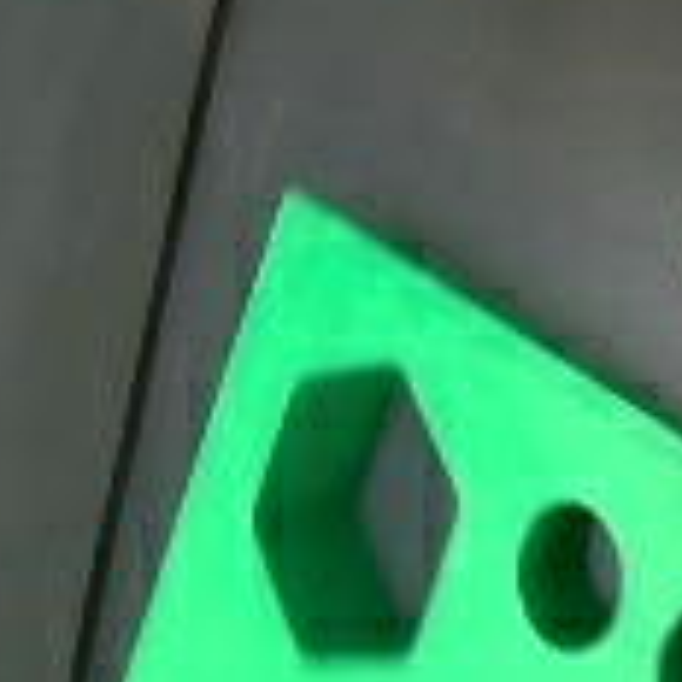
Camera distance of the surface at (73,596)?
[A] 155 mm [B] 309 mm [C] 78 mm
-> B
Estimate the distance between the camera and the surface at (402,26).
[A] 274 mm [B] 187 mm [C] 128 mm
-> A
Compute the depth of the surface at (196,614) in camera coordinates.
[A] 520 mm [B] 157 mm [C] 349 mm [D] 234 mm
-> D
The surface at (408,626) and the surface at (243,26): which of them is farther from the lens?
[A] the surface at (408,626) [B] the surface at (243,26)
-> B
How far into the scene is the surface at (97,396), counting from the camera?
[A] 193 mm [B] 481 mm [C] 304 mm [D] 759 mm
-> C
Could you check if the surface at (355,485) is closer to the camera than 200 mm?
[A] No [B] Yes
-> A
